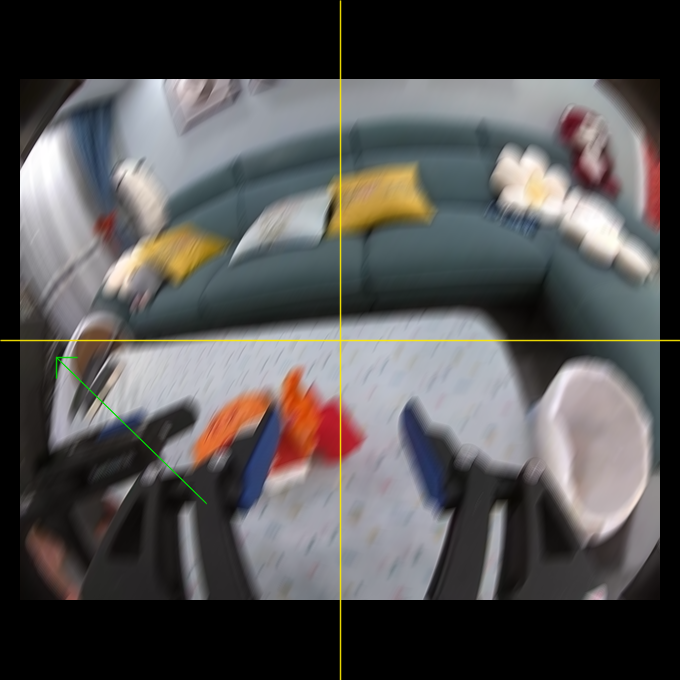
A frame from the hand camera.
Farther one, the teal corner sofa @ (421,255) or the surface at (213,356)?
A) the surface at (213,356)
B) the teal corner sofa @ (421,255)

B

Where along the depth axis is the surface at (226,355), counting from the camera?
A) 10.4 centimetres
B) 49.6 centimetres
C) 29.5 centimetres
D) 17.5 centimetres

B

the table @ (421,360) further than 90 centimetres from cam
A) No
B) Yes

A

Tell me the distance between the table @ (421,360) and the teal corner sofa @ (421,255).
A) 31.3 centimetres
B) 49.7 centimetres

B

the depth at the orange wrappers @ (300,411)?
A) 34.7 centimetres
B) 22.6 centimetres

B

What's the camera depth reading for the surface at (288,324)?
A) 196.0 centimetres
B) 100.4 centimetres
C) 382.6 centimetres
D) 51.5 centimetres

B

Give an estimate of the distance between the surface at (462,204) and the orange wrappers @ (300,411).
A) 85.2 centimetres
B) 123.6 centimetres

B

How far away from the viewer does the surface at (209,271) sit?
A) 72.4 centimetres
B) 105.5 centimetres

B

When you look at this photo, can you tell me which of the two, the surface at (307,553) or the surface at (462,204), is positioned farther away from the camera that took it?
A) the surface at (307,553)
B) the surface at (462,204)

B

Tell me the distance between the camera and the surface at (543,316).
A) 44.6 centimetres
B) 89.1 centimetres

B

